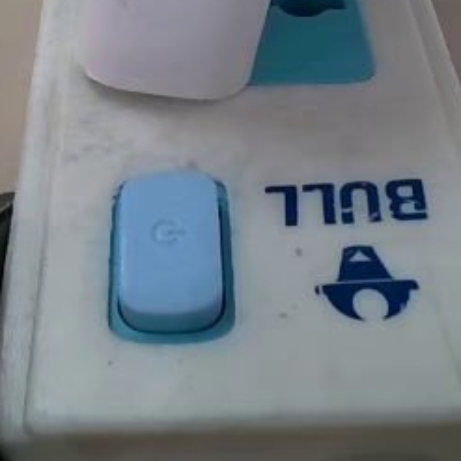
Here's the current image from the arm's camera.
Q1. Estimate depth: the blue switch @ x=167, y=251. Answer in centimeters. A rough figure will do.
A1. 8 centimeters.

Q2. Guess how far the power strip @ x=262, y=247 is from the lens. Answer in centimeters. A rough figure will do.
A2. 8 centimeters.

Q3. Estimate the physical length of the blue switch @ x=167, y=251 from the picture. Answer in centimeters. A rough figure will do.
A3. 2 centimeters.

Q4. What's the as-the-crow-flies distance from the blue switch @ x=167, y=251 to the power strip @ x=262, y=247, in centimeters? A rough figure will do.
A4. 1 centimeter.

